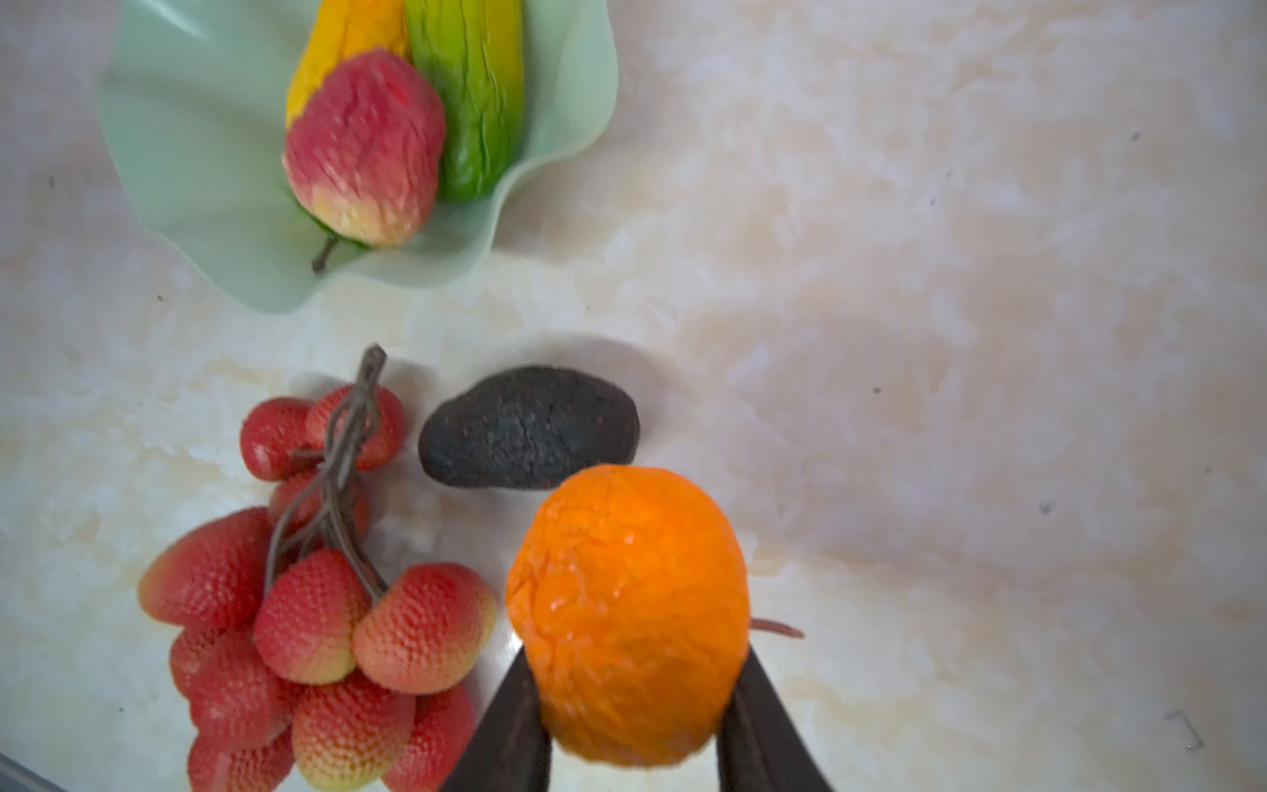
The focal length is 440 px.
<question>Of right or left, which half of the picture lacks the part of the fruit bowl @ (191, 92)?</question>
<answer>right</answer>
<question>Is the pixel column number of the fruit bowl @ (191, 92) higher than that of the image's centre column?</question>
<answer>no</answer>
